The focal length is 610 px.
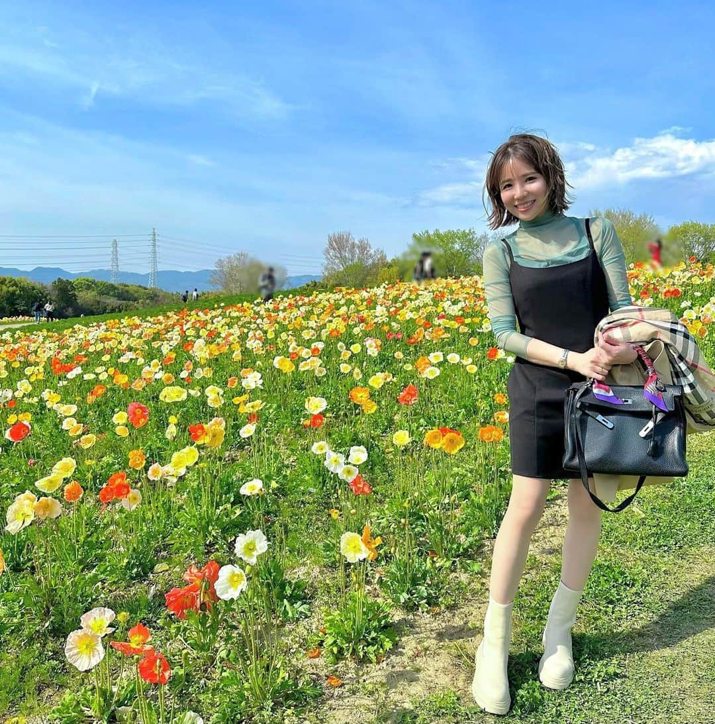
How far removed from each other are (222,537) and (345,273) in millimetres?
25342

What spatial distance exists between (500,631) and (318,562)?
1.20 meters

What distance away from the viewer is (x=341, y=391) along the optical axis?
5.47 meters

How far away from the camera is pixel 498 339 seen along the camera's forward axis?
2166mm

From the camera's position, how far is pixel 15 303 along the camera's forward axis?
115ft

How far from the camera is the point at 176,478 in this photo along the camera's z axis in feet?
11.4

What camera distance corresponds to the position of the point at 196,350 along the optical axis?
244 inches

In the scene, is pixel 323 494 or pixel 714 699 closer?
pixel 714 699

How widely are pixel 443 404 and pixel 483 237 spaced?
31066mm

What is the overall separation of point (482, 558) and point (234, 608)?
1.30 m

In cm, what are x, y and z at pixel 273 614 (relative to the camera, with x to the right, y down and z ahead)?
(-39, 116, 280)

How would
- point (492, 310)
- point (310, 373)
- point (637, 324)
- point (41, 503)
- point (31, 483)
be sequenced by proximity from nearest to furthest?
point (637, 324) < point (492, 310) < point (41, 503) < point (31, 483) < point (310, 373)

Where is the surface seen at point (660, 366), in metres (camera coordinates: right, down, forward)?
(0.95, 0.01, 1.90)

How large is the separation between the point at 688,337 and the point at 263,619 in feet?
6.76

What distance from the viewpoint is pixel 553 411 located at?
208 centimetres

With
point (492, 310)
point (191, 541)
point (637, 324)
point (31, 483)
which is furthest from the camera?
point (31, 483)

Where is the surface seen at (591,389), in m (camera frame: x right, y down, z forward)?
(0.75, 0.09, 1.95)

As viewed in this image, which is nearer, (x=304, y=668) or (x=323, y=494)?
(x=304, y=668)

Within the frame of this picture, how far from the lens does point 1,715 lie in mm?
2350

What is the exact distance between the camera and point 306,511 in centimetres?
365

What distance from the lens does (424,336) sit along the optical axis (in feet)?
21.3

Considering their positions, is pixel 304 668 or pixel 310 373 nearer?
pixel 304 668

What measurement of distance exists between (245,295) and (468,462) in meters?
17.2
